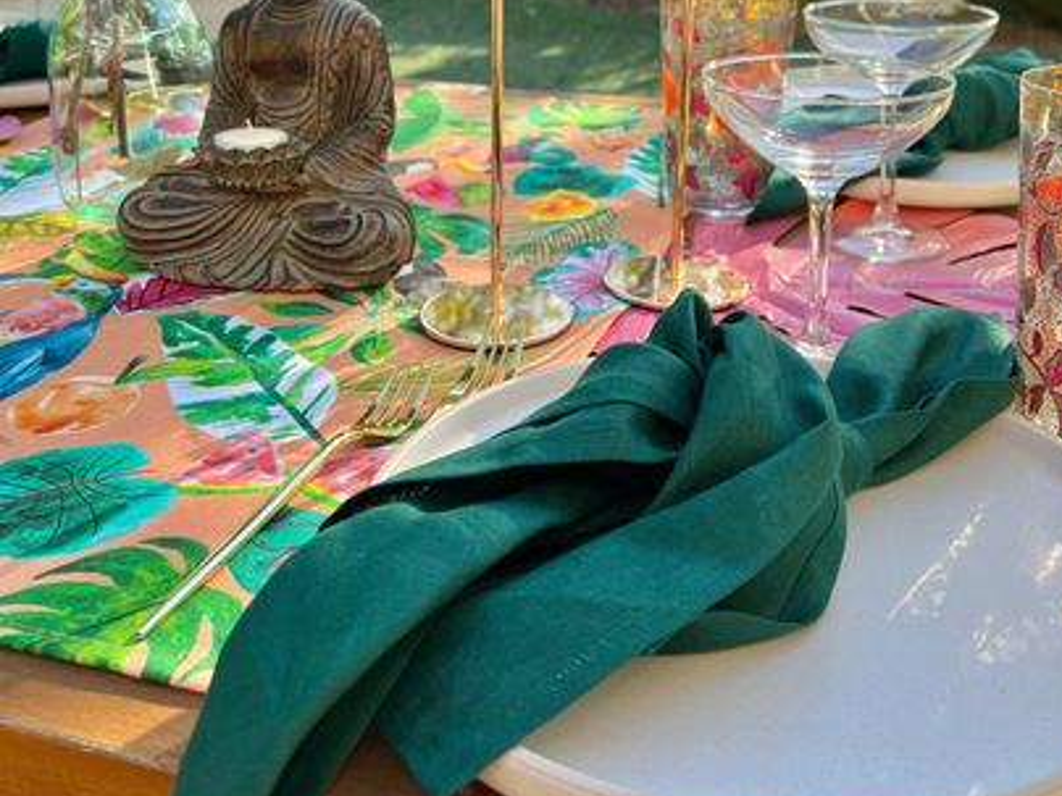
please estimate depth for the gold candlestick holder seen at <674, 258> roughly 97.0 cm
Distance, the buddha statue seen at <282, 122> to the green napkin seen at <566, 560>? roughly 40.8 cm
